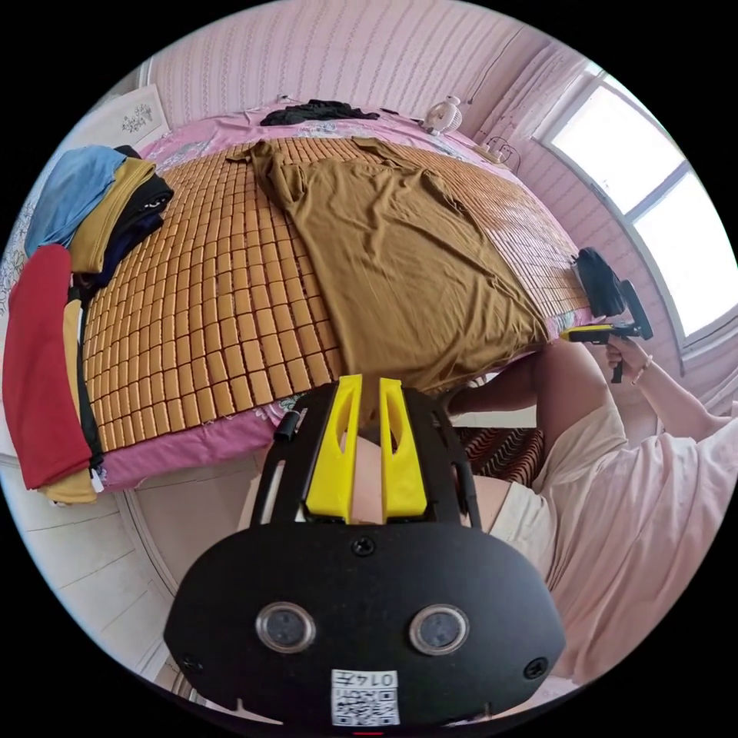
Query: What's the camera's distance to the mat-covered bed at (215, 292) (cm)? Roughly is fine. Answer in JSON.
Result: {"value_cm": 28}
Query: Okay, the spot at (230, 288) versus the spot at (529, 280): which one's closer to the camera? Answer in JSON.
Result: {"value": "spot at (230, 288)"}
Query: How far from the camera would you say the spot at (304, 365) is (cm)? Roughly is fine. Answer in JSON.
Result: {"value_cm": 29}
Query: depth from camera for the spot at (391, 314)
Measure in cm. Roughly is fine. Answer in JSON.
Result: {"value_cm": 34}
